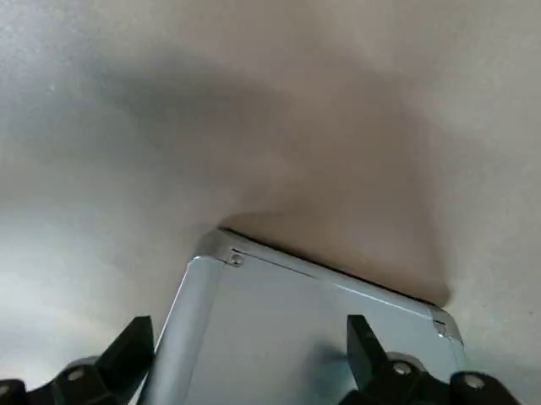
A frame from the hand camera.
3D dist pixel (286,162) to pixel (474,199) - 8.4 cm.
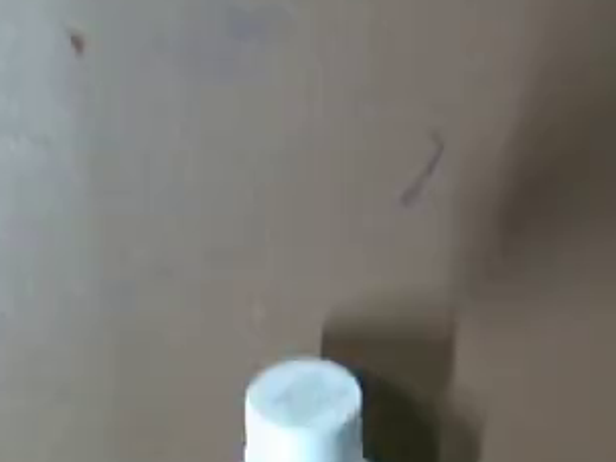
3D dist pixel (100,363) to pixel (140,456) - 3.5 cm.
